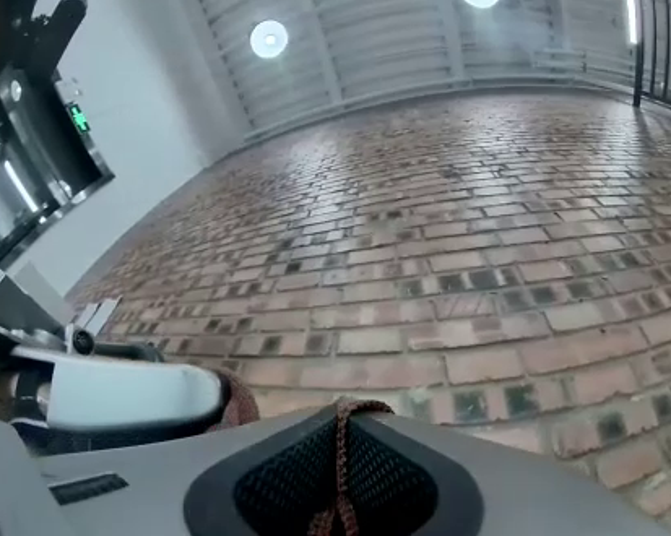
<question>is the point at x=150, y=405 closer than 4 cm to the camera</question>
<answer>No</answer>
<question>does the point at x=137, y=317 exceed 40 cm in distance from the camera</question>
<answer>Yes</answer>
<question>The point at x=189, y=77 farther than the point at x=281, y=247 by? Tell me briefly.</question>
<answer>My estimate is 218.3 cm.</answer>
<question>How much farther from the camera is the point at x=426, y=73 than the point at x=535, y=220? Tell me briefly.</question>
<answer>The gap is 260.1 cm.</answer>
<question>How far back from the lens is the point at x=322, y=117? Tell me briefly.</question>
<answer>340.1 cm from the camera.</answer>
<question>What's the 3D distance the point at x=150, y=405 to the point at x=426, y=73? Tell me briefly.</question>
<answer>It's about 456.2 cm.</answer>
